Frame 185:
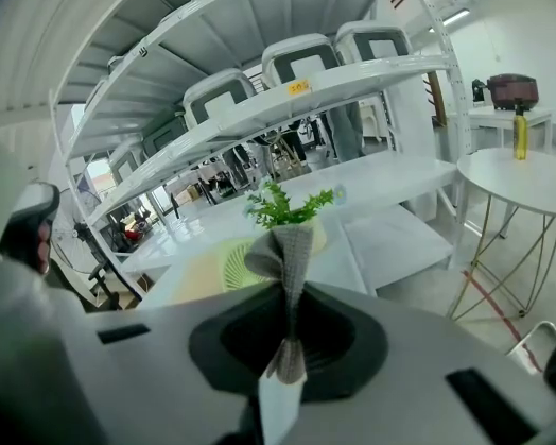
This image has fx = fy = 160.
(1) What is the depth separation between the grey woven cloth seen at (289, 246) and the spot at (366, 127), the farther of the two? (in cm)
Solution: 255.6
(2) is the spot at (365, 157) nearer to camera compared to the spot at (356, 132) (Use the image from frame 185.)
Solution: yep
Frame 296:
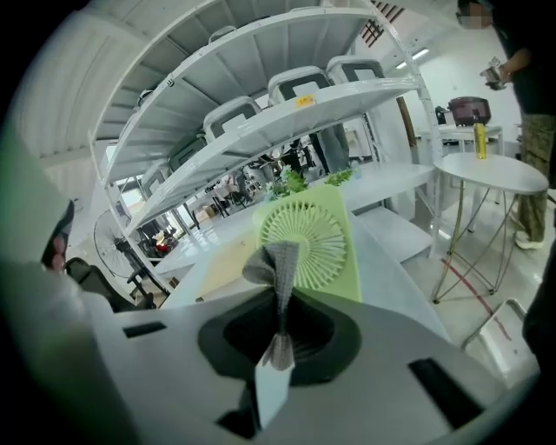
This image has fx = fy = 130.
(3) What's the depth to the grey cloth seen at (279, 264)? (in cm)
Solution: 9.6
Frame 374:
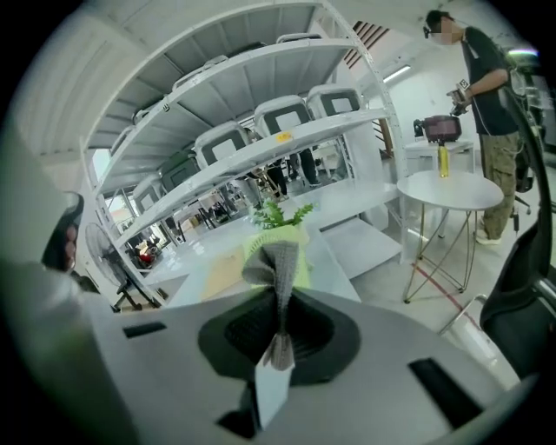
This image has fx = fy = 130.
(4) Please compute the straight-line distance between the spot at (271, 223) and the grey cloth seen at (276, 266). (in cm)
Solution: 31.9
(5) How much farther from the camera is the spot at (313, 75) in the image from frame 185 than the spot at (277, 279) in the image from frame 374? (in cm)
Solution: 21.4
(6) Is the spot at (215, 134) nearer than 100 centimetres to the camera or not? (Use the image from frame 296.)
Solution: yep
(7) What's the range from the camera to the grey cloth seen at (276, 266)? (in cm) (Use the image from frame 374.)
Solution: 9.8
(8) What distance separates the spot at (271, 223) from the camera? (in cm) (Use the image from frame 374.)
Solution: 41.4
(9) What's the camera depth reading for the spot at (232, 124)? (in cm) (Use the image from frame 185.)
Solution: 39.3
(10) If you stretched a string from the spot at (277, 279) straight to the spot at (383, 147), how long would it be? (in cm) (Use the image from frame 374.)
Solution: 494.9
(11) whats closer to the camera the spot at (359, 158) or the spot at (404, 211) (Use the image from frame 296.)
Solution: spot at (404, 211)
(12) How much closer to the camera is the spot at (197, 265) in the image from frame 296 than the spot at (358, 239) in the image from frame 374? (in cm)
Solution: 53.5
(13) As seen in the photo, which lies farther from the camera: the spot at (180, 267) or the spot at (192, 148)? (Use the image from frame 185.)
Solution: spot at (180, 267)
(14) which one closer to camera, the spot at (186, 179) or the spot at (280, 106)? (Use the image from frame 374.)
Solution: spot at (280, 106)
